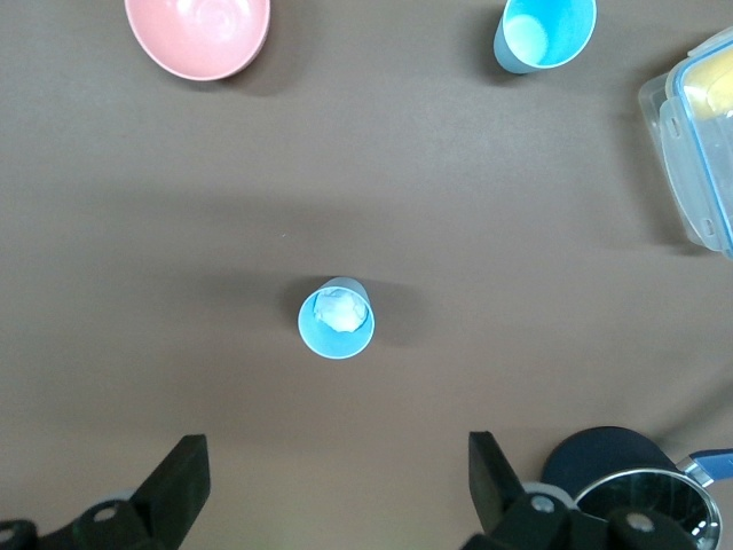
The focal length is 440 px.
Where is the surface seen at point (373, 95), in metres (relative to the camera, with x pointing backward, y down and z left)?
(-0.464, -0.190, -0.005)

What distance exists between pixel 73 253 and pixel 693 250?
0.712m

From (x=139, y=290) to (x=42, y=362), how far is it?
0.170 m

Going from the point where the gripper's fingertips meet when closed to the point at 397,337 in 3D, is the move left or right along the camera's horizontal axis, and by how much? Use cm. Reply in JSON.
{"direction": "right", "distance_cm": 4.5}

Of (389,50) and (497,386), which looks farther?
(497,386)

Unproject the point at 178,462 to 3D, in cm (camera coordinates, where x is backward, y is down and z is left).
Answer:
(-12.8, 5.4, 5.6)

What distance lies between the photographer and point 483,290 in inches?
20.11

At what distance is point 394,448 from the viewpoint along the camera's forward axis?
1.861ft

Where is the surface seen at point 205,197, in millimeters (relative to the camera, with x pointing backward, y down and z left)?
(-499, -89, 184)

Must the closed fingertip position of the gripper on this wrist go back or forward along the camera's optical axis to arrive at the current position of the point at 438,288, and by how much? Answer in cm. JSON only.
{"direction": "forward", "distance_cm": 34.9}

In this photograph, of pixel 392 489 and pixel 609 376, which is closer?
pixel 609 376

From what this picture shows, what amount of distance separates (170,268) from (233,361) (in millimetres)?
135

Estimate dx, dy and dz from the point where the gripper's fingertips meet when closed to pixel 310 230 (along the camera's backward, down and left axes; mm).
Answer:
(-339, -112, 55)

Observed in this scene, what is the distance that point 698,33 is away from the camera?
436 mm

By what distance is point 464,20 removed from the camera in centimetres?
44.2

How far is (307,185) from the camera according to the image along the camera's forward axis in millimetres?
490

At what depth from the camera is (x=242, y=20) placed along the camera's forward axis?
43.6 centimetres

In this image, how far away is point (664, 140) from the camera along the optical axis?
0.421 meters

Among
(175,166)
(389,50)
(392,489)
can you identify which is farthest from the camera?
(392,489)

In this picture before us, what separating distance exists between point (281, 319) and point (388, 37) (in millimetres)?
331

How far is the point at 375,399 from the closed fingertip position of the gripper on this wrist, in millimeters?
399

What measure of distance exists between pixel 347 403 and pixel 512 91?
405mm

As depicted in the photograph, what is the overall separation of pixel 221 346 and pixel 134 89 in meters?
0.304

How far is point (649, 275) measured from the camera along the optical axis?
0.497 m

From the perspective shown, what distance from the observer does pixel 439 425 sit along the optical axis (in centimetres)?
55.7

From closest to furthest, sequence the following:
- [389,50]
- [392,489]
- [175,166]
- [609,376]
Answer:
[389,50]
[175,166]
[609,376]
[392,489]

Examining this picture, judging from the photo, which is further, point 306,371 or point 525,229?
point 306,371
